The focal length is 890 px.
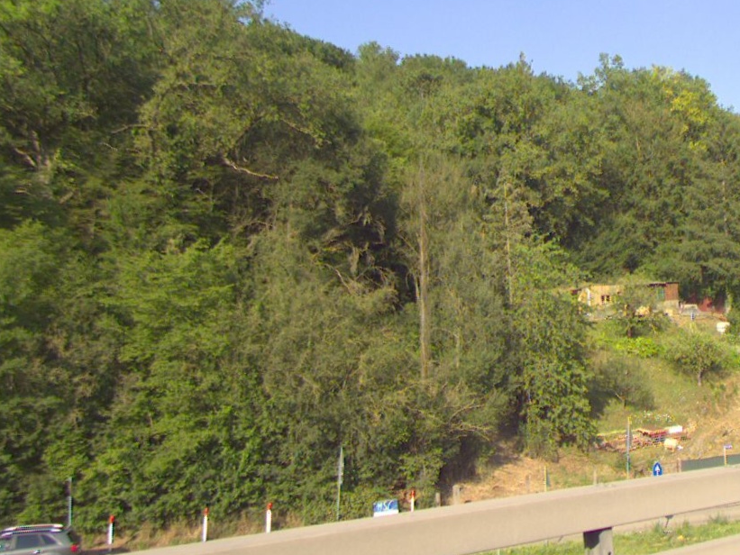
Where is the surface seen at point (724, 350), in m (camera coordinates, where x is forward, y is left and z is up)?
(63.13, -26.19, -5.09)

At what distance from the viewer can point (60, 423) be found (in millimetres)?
35930

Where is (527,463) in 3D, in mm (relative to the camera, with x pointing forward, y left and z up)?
(47045, -8491, -9608)

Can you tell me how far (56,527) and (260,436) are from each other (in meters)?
8.24

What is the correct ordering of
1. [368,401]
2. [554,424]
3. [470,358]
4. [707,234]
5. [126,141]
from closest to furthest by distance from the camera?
[368,401]
[470,358]
[554,424]
[126,141]
[707,234]

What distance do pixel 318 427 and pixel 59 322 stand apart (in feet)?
38.2

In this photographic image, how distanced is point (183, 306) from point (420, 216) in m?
17.7

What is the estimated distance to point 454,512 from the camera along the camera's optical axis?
4061cm

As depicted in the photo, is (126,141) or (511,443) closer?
(511,443)

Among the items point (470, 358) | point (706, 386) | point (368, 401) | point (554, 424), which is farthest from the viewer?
point (706, 386)

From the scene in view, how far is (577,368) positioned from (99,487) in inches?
971

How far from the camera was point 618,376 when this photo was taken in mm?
55515

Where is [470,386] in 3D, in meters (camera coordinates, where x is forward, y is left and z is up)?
(44.35, -5.05, -5.22)

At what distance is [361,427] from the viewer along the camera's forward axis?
4007 cm

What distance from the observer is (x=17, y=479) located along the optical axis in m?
36.6

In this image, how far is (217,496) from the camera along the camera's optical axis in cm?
3809

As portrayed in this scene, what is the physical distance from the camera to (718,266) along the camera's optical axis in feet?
235

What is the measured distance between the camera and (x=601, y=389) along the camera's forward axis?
5831 cm

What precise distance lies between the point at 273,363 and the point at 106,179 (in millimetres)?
23018

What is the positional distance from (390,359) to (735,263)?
147 ft

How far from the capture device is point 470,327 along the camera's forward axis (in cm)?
4683

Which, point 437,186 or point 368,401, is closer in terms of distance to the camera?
point 368,401

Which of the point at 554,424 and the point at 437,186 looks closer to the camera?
the point at 554,424
